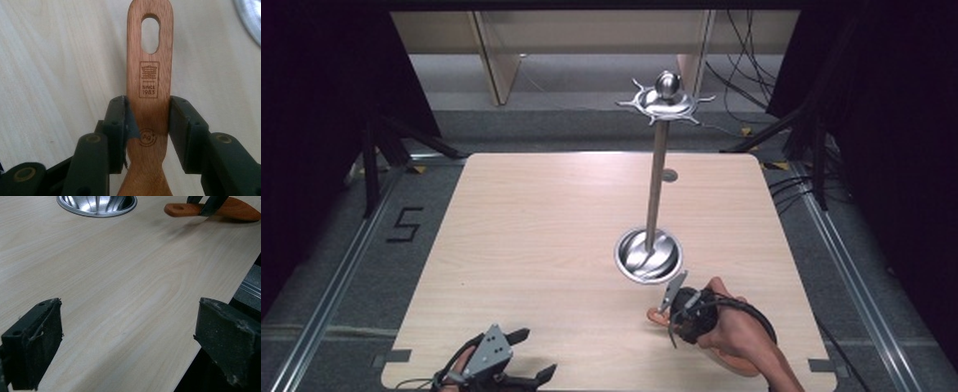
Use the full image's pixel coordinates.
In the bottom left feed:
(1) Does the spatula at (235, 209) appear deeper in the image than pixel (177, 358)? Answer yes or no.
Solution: Yes.
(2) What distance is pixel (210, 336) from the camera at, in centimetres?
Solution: Roughly 8.7 cm.
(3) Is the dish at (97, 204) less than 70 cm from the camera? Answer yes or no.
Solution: Yes.
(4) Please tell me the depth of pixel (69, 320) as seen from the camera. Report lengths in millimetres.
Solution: Roughly 160 mm.
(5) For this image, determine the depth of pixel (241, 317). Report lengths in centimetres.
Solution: Roughly 7.5 cm.
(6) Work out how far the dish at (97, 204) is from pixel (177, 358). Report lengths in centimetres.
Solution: Roughly 27.2 cm.
